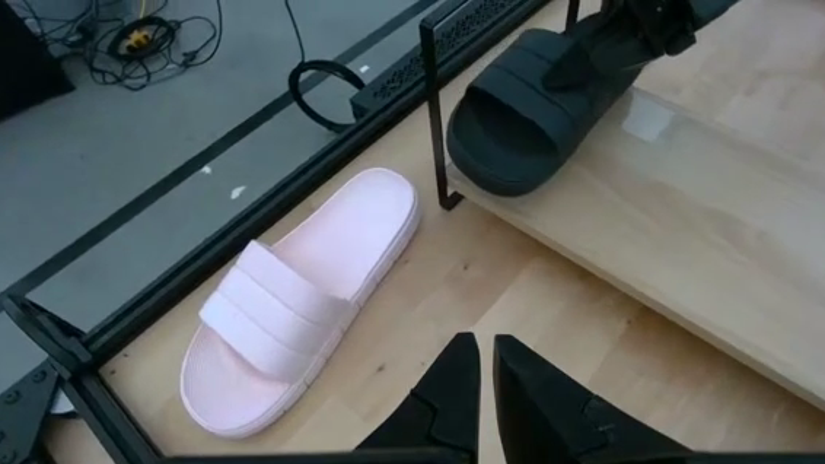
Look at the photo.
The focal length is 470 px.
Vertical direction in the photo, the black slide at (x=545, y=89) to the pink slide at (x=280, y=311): down.
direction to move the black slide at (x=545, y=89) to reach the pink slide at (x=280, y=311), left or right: left
